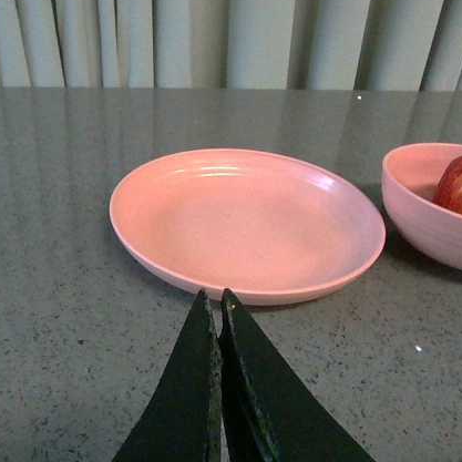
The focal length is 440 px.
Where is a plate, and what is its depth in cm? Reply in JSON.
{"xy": [247, 223], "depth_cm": 34.2}
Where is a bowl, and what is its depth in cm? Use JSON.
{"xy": [454, 221], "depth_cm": 26.2}
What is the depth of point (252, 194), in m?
0.38
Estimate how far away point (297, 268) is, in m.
0.29
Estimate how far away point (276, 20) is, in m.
0.64
